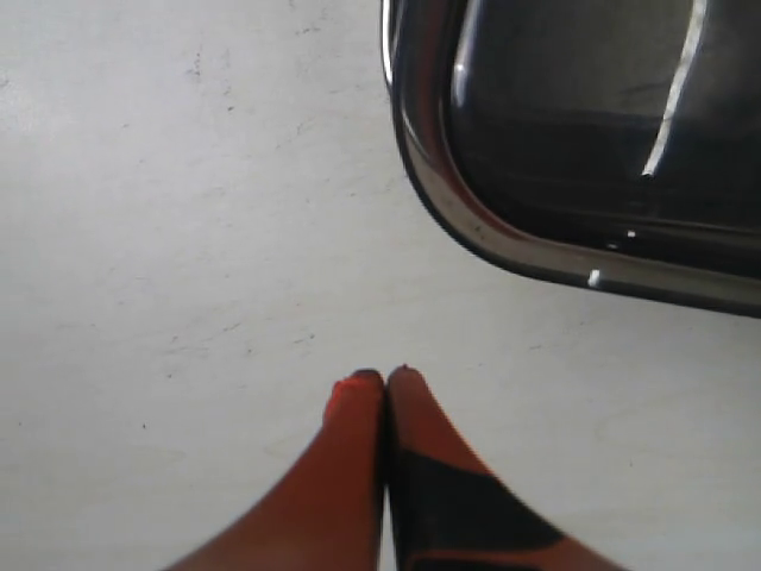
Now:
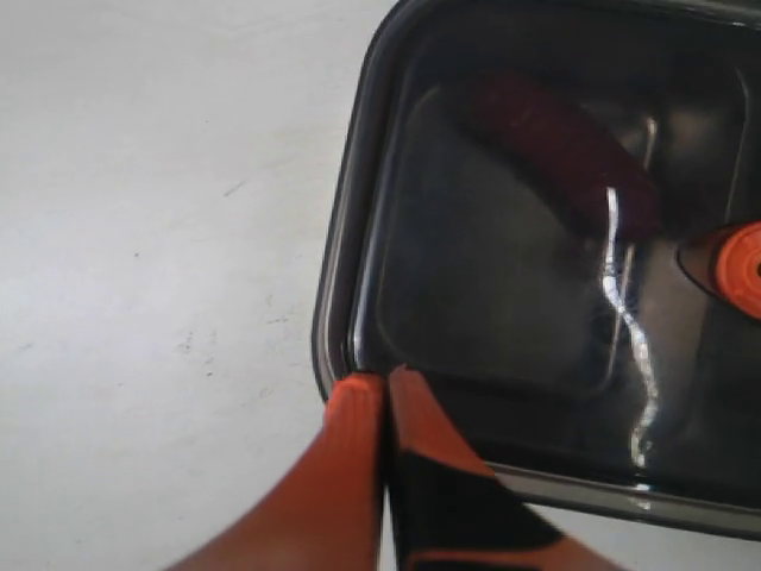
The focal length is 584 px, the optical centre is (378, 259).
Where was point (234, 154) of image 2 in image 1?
out of view
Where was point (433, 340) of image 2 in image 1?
[521, 42]
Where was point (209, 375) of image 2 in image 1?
[229, 109]
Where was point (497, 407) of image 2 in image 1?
[606, 130]
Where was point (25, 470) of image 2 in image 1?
[40, 232]
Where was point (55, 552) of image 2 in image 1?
[94, 318]
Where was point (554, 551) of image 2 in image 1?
on the gripper
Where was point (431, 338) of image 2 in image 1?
[518, 38]
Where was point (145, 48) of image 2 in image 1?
out of view
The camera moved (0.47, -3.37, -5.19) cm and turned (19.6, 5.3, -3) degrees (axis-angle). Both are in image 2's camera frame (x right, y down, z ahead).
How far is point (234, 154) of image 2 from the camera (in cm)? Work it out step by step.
Match in image 1: out of view, so can't triangulate
Depth: about 24.2 cm
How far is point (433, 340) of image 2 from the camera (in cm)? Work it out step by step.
Match in image 1: (521, 42)
Lens distortion: small
Without the rotation = (521, 42) rotated by (-19.6, -5.3, 3) degrees = (463, 259)
Shift in y = 259 - 340 = -81 px
Pixels from centre = 259 - 259 = 0 px
Depth = (focal length * move down - pixels from centre * move ahead) / shift = (584 * (-3.37) - 0 * (-5.19)) / (-81) = (-1968.08 - 0) / (-81) = -1968.08 / (-81) = 24.3 cm
